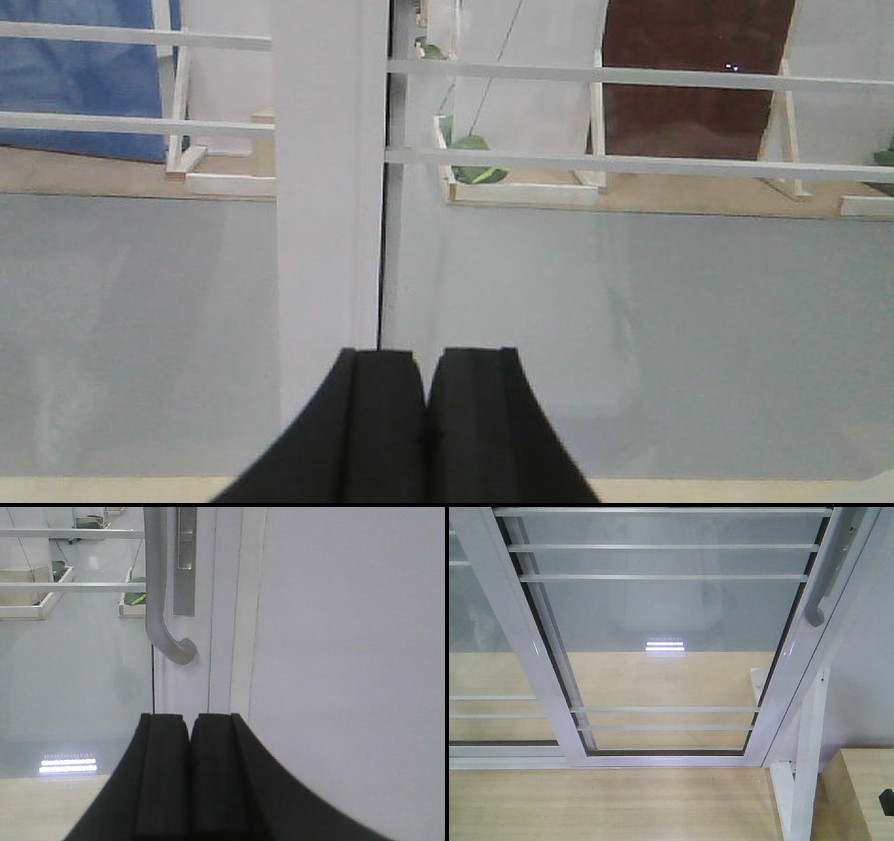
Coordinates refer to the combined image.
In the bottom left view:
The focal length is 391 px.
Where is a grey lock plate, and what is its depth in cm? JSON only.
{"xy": [185, 539], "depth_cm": 47.1}
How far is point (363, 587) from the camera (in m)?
0.526
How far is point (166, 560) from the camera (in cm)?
44.8
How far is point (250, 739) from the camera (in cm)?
10.3
